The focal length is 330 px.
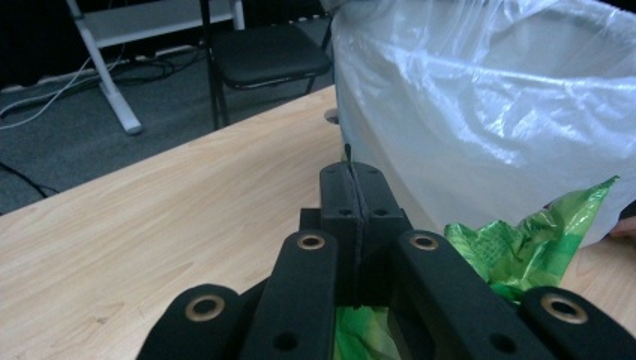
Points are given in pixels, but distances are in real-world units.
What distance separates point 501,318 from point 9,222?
1.655 feet

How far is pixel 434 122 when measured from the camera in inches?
6.78

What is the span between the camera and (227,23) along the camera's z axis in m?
1.874

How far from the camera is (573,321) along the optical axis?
54 mm

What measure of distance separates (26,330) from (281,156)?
32.7 cm

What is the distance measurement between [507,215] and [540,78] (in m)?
0.077

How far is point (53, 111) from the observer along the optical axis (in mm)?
1532

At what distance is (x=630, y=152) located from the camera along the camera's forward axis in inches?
6.29

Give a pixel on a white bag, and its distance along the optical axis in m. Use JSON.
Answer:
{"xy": [486, 98], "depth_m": 0.164}

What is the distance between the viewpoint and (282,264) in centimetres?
6.7

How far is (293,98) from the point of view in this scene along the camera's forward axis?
1616 mm

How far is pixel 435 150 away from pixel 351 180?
92 mm

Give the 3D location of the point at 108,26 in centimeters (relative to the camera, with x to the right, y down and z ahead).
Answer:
(-97.1, -71.6, 149.7)

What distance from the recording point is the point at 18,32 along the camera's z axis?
1.476m

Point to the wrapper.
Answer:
(516,248)

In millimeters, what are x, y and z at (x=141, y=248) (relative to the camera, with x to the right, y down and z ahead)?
(-195, 75, 359)

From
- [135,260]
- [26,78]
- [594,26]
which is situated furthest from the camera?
[26,78]

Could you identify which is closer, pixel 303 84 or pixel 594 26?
pixel 594 26

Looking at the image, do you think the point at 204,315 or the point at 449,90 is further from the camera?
the point at 449,90
